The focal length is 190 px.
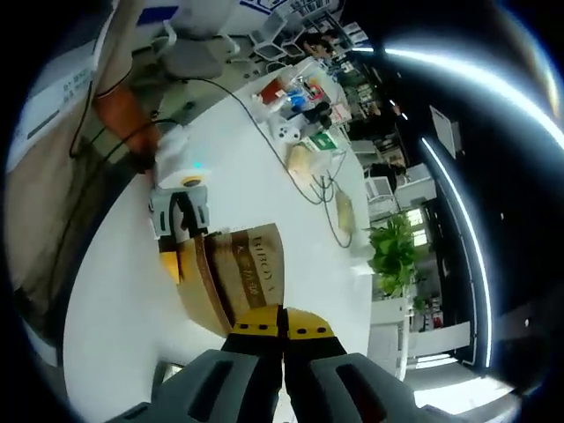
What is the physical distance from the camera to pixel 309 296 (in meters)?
0.519

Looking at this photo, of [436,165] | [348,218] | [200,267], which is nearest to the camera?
[200,267]

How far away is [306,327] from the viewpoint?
82 mm

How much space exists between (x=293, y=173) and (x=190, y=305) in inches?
19.18

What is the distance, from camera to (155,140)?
0.743ft

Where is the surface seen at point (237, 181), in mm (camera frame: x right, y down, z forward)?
(-123, -81, 421)

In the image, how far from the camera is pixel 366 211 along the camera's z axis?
1.292m

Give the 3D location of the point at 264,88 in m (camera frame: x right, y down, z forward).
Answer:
(-0.092, -0.469, 0.564)

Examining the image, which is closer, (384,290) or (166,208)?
(166,208)

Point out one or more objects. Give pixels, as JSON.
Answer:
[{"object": "loose cable", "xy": [284, 166]}]

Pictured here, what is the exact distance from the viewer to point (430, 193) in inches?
158.15

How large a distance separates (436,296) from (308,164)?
18.259 feet

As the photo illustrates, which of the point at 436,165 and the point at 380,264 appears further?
the point at 436,165

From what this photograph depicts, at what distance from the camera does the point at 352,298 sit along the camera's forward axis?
0.754 m

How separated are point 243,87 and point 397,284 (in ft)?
3.159

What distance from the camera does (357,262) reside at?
0.816m

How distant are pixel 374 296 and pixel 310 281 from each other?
3.115 meters

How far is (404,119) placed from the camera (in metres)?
4.226
